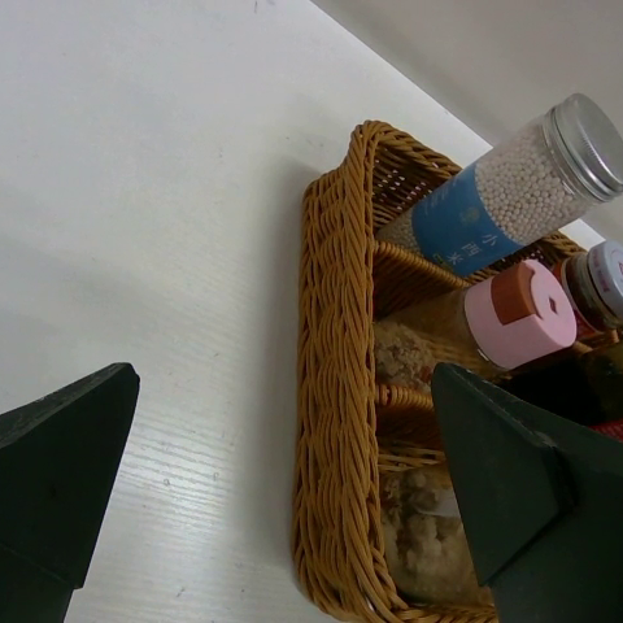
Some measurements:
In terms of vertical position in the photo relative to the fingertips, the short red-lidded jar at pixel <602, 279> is further up.
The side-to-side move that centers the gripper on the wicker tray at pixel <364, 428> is 0.033 m to the right.
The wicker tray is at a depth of 0.218 m.
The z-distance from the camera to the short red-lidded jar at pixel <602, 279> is 0.342 m.
